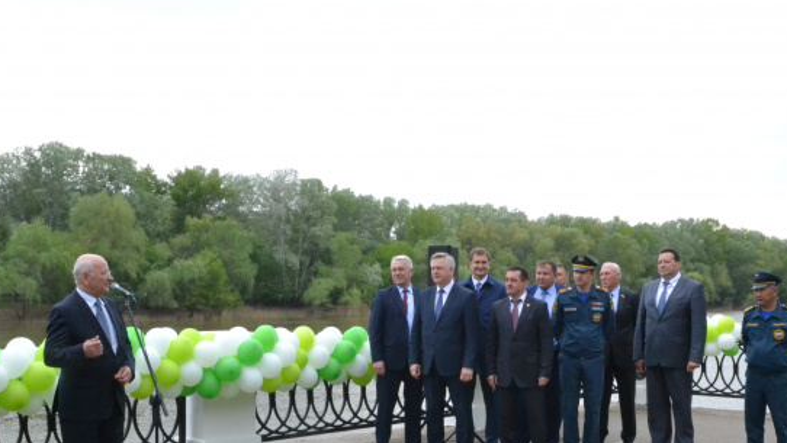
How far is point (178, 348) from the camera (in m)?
6.453
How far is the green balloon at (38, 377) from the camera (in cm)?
589.5
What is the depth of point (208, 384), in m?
6.660
